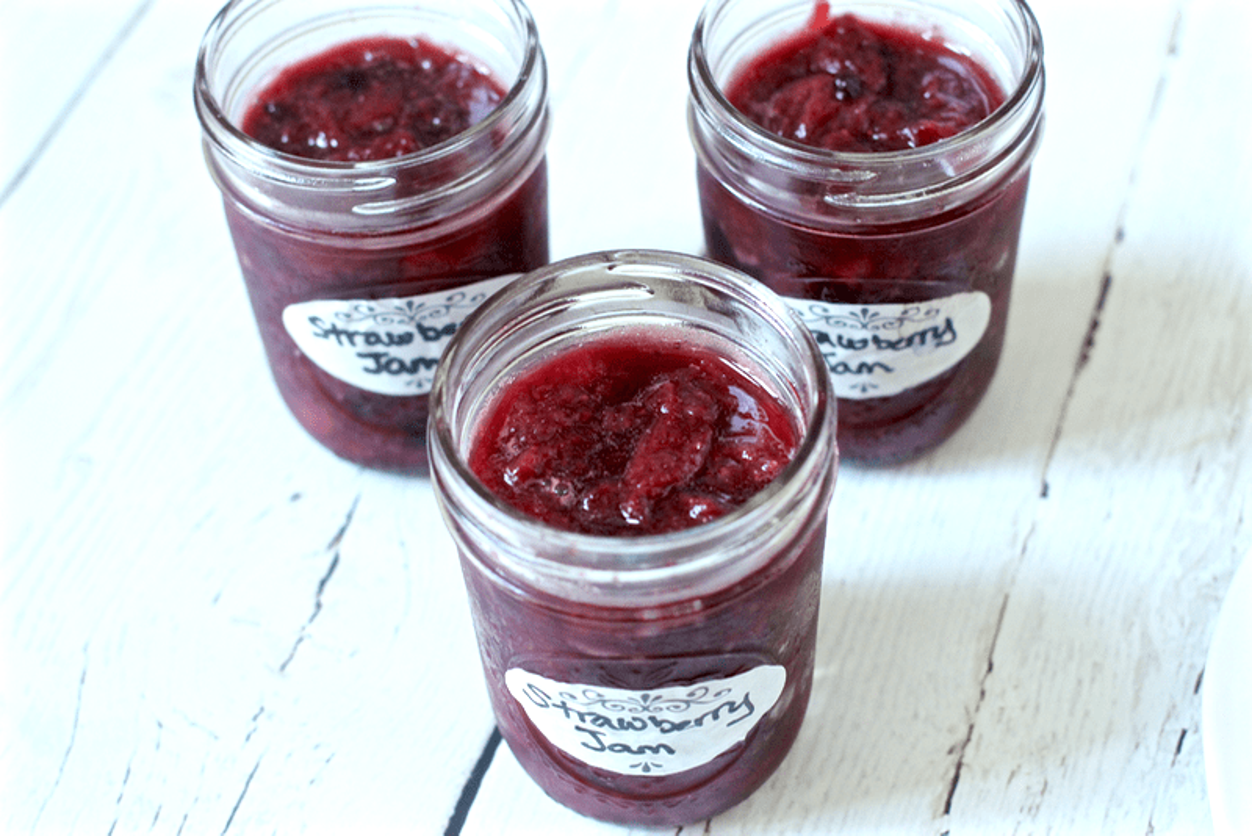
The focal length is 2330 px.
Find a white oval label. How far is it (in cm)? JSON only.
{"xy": [648, 719], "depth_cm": 44.0}
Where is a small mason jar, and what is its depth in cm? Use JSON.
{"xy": [640, 608], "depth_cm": 41.8}
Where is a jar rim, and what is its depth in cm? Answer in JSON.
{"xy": [643, 548], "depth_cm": 40.7}
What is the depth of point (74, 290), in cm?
58.7
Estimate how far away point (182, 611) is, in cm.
52.7
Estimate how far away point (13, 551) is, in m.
0.540
